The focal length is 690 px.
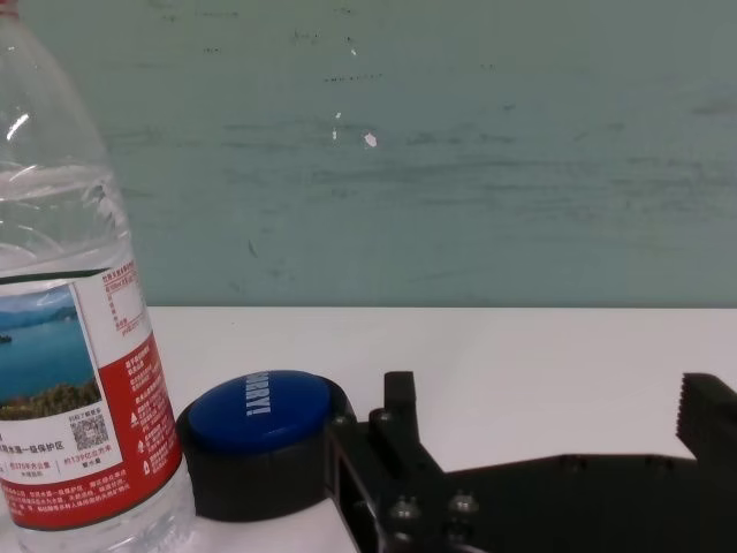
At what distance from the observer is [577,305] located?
48.1 centimetres

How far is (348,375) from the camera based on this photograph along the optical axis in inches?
16.39

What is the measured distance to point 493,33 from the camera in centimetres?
43.7

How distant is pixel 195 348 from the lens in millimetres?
481

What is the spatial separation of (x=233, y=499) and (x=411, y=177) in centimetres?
26.8

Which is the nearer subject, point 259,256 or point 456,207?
point 456,207

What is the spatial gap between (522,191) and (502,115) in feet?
0.168

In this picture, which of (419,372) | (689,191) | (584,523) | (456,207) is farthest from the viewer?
(456,207)

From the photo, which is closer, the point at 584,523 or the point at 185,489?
the point at 584,523

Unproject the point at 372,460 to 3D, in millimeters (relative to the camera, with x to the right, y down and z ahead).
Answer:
(-1, 32, 127)

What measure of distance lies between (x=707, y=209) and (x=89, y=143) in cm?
36.2

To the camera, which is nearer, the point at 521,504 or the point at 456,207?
the point at 521,504

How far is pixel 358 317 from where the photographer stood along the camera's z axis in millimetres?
504

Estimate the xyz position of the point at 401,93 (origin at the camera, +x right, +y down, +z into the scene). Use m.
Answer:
(0.015, -0.128, 0.466)

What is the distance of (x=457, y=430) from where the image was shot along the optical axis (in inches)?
13.57

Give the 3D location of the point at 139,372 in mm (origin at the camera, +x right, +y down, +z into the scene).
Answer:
(-83, 30, 243)

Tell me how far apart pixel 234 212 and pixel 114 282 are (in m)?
0.305

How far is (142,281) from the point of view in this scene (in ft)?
1.892

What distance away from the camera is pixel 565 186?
45.6 centimetres

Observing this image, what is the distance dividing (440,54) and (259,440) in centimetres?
28.3

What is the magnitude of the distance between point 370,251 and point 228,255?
116mm

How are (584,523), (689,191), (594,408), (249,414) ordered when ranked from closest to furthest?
(584,523)
(249,414)
(594,408)
(689,191)

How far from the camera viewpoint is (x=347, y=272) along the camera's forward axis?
521mm
